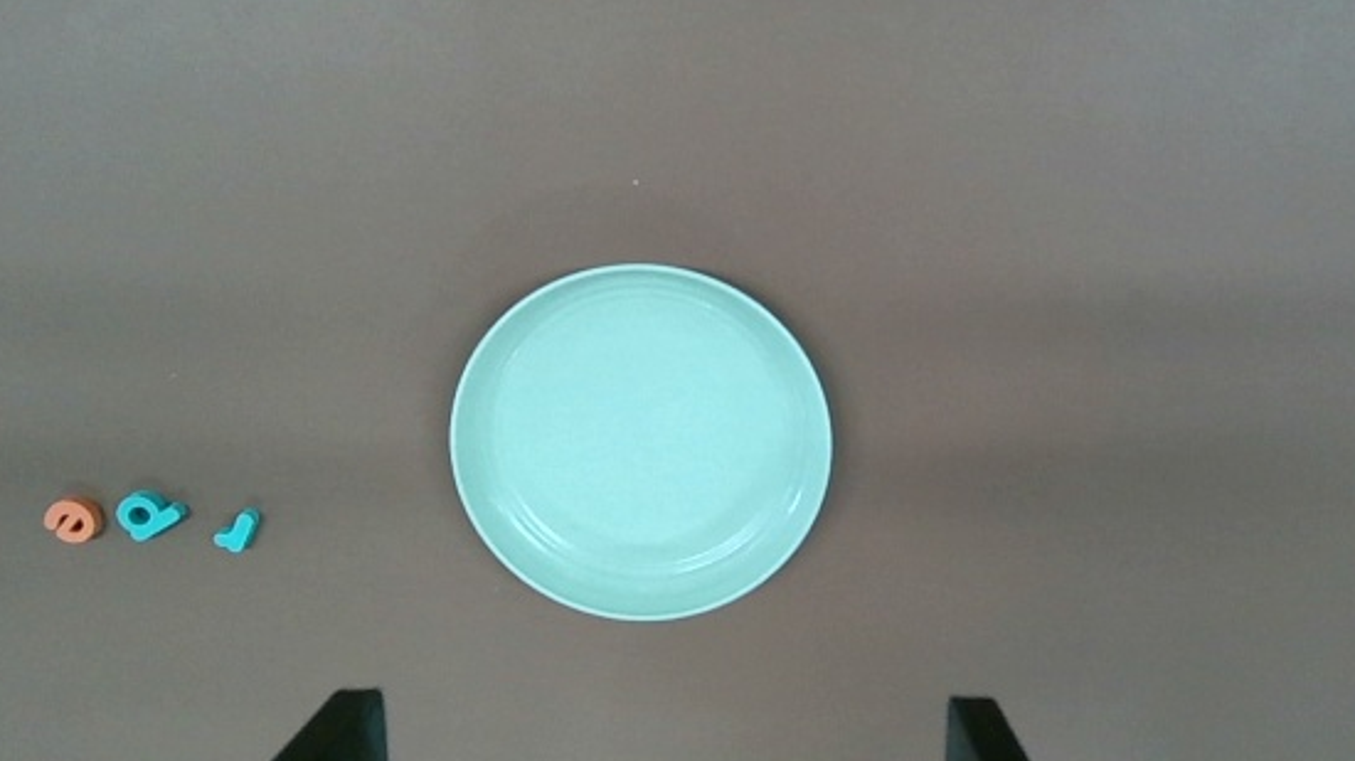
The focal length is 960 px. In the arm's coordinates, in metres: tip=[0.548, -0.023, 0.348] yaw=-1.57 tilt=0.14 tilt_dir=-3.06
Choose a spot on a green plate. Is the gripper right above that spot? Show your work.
Green plate: pixel (639, 444)
Spot straight below the gripper: (702, 320)
Gap right in the image ≈ -0.035 m
Gap up in the image ≈ -0.069 m
Image right, in the arm's axes = (cos(yaw), sin(yaw)) = (cos(-1.57), sin(-1.57)) = (0.001, -1.000)
Image up, in the arm's axes = (-sin(yaw), cos(yaw)) = (1.000, 0.001)
Move = gap right × image right + gap up × image up = -0.035 × (0.001, -1.000) + (-0.069) × (1.000, 0.001) = (-0.069, 0.035) m
New position = tip + move = (0.548, -0.023) + (-0.069, 0.035) = (0.479, 0.012) m
Length of the move = √((-0.069)² + 0.035²) = 0.077 m
Lined up (within 0.02 m)? 0.077 ≥ 0.02, so no
